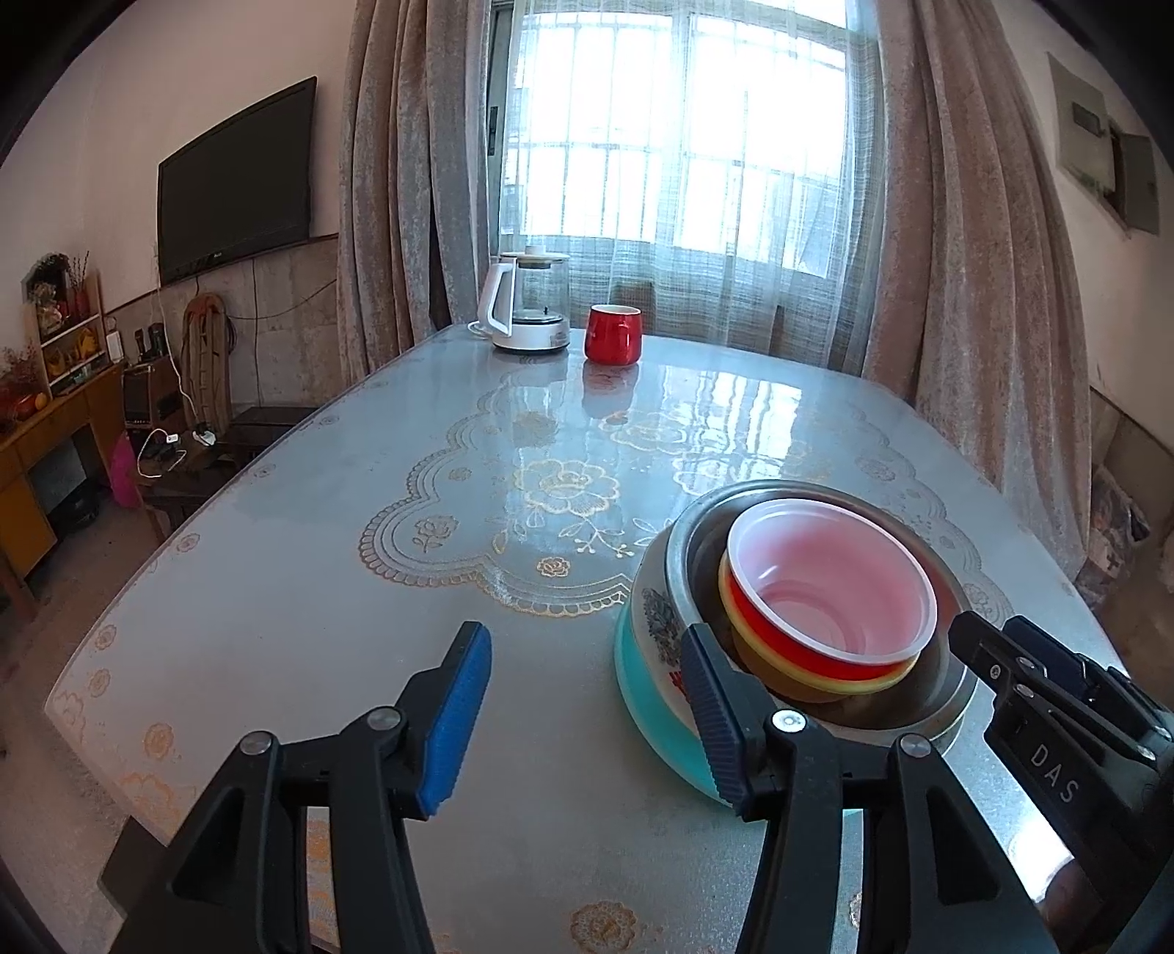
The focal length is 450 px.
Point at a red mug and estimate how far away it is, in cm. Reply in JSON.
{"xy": [613, 326], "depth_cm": 63.1}
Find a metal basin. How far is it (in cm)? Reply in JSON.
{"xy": [927, 704], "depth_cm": 14.5}
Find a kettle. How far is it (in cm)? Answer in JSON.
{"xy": [523, 306], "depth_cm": 68.9}
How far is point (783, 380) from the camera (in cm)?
71.6
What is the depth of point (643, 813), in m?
0.166
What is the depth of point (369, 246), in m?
0.982
